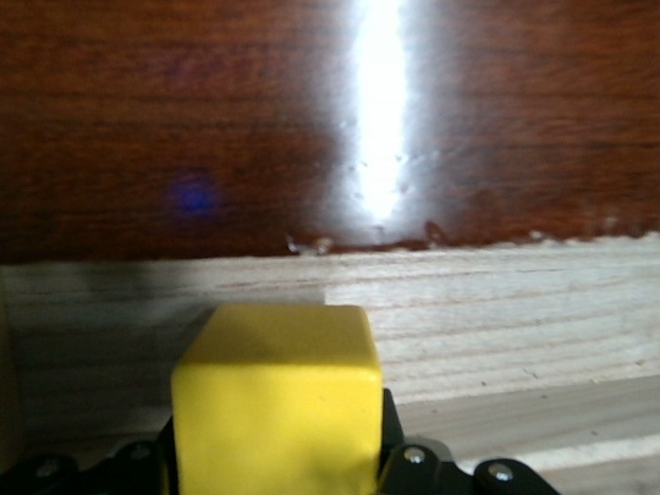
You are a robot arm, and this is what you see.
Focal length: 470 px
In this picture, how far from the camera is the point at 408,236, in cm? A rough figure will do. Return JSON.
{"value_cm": 9}
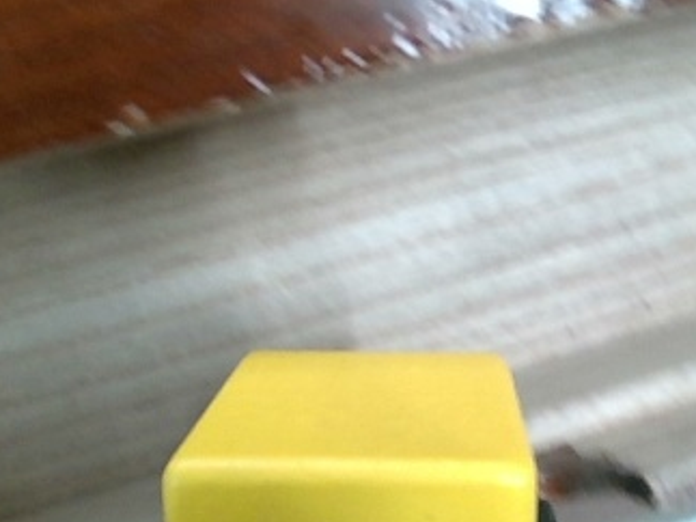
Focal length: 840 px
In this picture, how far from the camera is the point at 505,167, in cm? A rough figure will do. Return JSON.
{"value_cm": 24}
